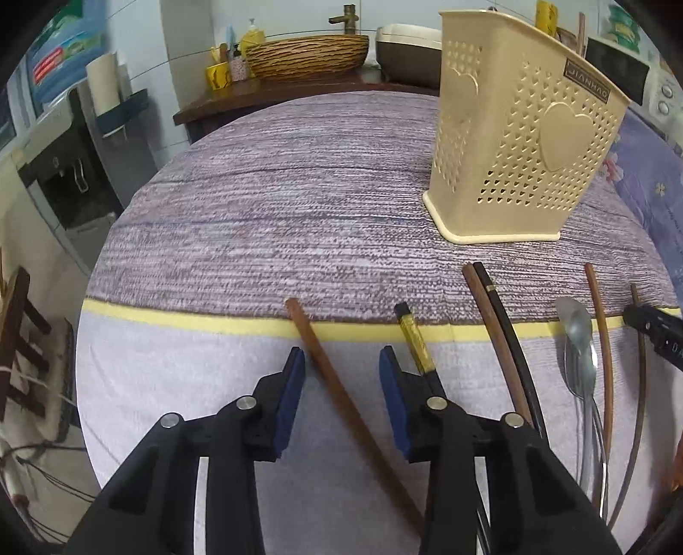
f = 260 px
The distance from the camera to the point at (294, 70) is 550 mm.
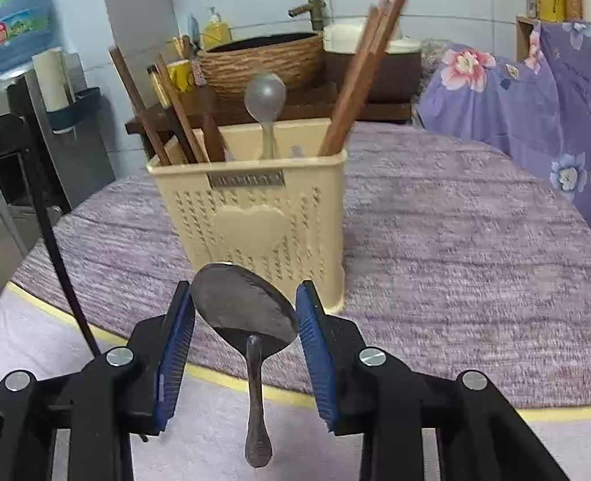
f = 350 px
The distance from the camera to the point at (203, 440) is 229 mm.
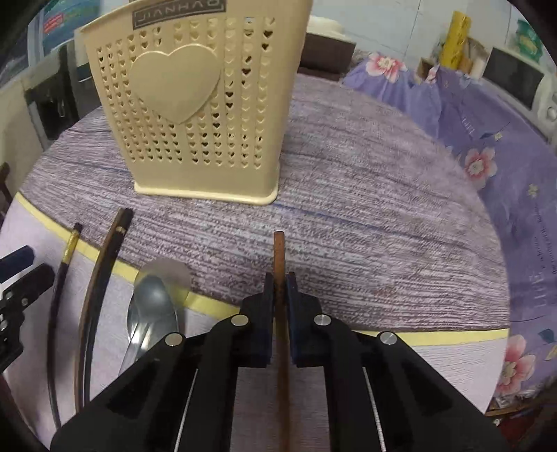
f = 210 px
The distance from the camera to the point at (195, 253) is 140 mm.
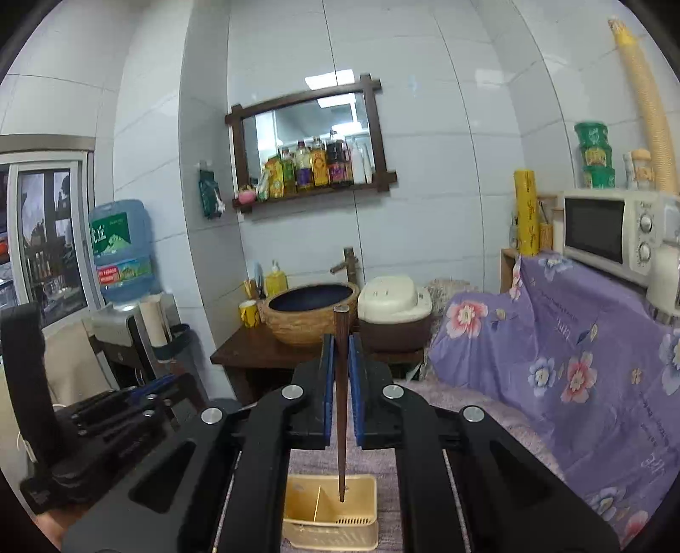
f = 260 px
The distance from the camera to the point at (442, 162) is 1066 mm.
